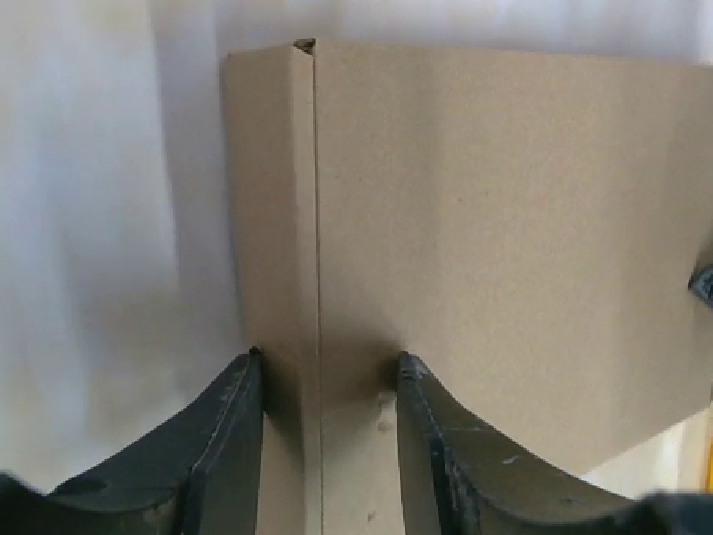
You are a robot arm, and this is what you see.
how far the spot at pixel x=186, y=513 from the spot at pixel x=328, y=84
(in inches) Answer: 3.2
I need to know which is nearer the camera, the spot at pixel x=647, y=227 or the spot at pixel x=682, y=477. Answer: spot at pixel x=647, y=227
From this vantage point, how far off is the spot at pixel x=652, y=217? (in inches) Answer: 7.9
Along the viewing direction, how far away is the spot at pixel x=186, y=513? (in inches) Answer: 2.8
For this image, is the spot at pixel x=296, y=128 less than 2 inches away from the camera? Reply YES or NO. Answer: NO.
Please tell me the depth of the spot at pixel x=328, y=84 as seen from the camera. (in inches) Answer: 4.7
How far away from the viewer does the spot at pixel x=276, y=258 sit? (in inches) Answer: 5.1
